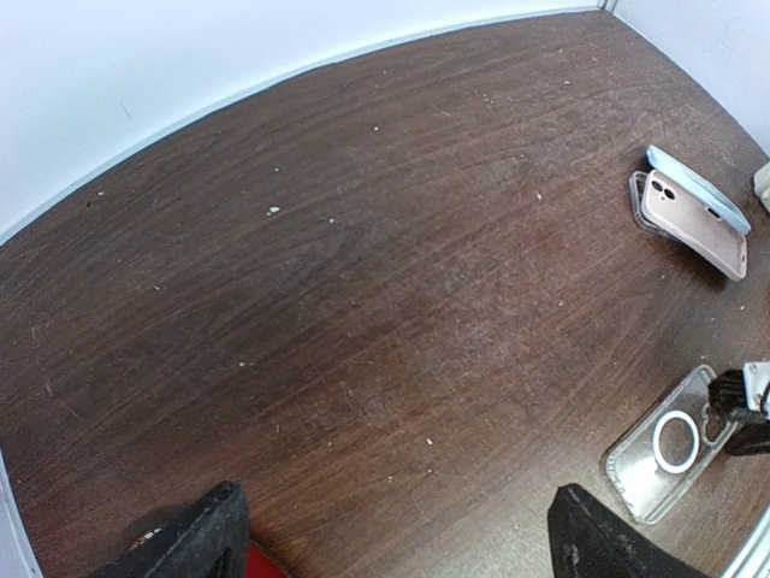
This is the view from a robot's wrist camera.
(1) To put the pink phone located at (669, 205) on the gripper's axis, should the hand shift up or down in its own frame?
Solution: up
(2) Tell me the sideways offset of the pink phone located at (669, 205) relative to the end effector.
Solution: right 29.2 cm
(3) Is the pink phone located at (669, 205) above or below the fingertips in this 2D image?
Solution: above
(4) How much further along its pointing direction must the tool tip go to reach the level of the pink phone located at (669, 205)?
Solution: 31.3 cm
